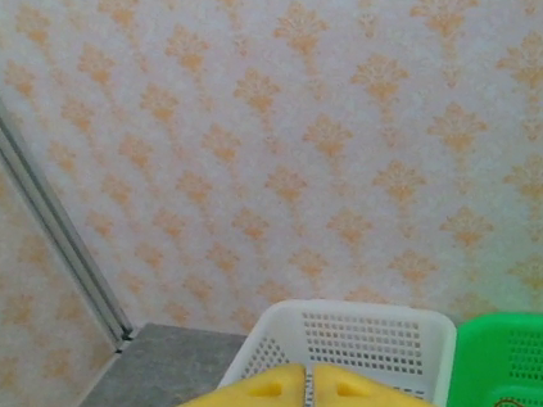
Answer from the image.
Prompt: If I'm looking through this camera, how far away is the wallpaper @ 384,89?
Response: 19.8 inches

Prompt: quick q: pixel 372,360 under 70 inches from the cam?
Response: yes

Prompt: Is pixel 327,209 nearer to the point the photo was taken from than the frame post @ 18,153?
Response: yes

